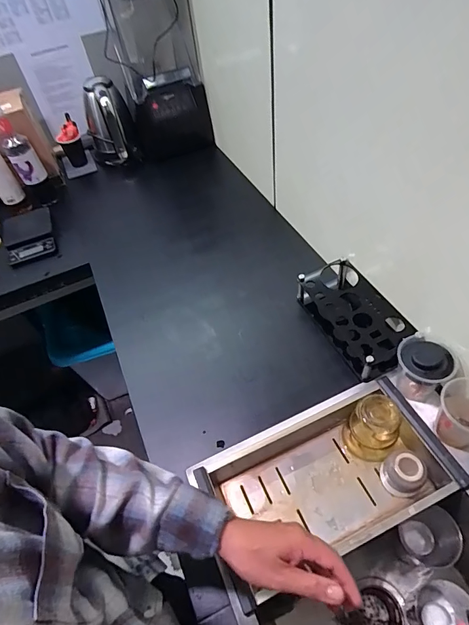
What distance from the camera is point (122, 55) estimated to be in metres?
1.033

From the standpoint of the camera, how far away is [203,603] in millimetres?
525

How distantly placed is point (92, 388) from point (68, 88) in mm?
1192

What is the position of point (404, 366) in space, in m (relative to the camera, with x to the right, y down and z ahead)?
(0.285, 0.090, 0.629)

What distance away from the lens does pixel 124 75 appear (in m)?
1.121

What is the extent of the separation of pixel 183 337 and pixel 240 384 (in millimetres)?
171

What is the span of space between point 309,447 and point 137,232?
2.389ft

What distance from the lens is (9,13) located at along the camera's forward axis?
104.7 cm

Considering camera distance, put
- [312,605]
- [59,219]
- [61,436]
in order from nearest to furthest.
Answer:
[61,436] < [312,605] < [59,219]

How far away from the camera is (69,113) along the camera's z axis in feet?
3.984

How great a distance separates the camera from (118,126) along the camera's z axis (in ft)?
3.829

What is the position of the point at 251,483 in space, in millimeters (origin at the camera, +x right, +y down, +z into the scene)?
(29, 298, 652)

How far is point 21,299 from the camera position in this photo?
40.71 inches

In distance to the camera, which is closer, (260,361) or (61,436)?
(61,436)

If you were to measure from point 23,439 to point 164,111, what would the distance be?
1.203 metres

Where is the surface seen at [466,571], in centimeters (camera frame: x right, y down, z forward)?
(45.0, 50.4, 73.1)

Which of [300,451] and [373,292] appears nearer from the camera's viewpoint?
[300,451]

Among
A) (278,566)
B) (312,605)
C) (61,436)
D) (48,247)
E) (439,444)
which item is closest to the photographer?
(278,566)

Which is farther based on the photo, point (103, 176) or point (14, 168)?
point (103, 176)

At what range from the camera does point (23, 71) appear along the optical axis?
1.176 m

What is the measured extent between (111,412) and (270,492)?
4.255 feet

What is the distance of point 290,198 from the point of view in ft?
3.363

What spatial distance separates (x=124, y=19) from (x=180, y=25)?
0.161 m
